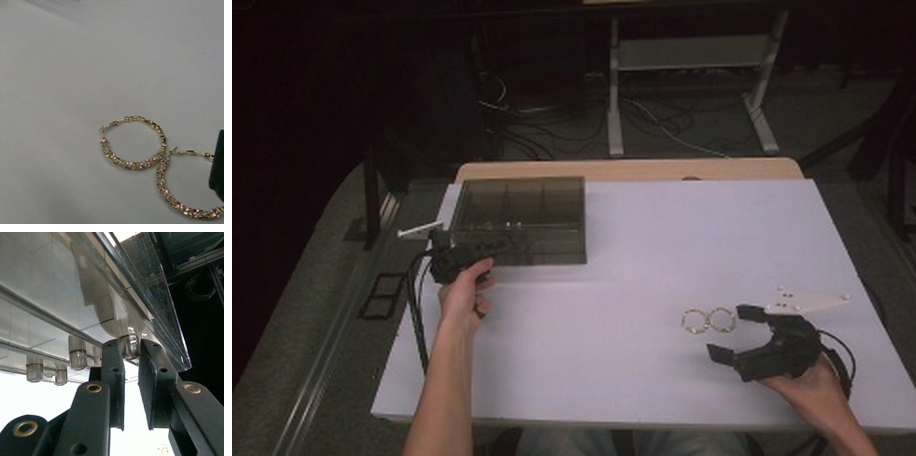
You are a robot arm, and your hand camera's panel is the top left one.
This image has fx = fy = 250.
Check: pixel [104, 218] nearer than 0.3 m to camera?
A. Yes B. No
A
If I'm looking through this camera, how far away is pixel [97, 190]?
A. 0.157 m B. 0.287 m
A
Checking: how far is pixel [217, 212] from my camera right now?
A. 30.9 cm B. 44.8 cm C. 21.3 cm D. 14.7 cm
D
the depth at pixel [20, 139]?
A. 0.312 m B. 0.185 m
B
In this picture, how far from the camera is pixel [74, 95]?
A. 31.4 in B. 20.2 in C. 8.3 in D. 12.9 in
C
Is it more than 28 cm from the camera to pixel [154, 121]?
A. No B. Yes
A
